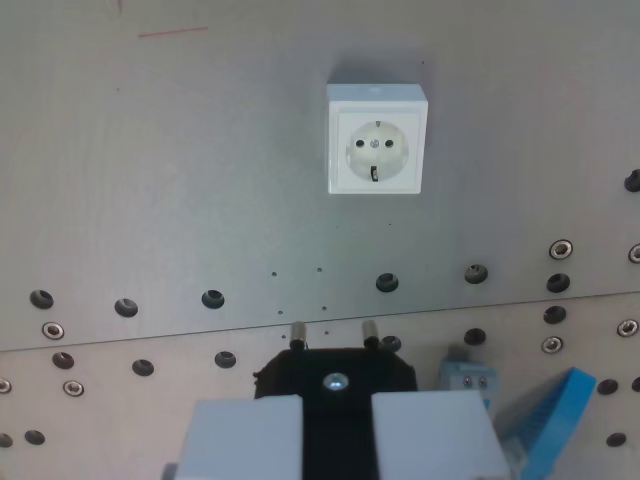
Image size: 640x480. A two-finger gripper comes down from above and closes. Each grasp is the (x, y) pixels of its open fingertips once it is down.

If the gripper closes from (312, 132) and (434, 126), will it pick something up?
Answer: Yes

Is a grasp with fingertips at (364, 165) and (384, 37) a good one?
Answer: No

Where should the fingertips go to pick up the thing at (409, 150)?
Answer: [[311, 135], [434, 135]]

